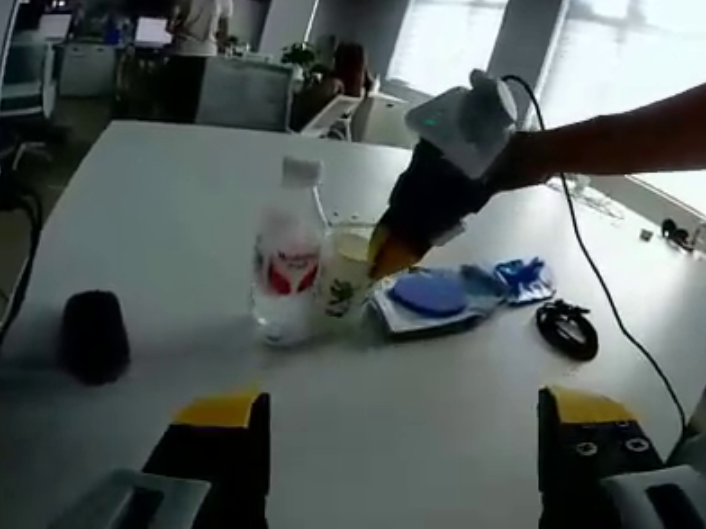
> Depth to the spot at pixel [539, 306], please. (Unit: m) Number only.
0.534
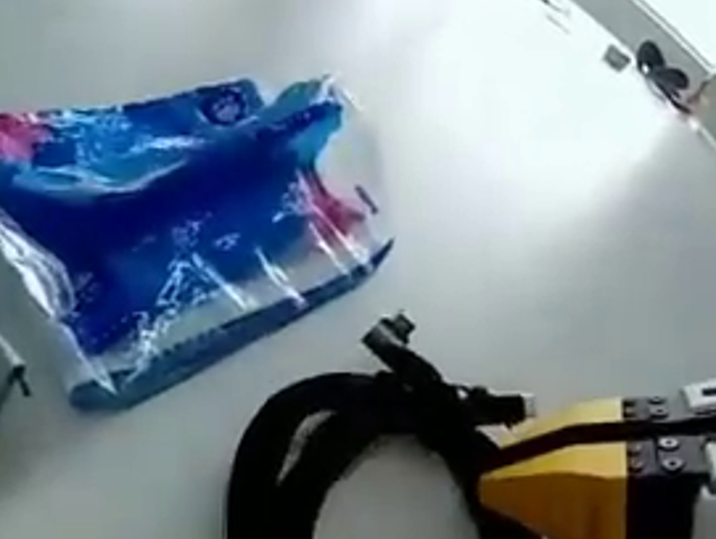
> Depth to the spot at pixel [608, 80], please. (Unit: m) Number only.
0.799
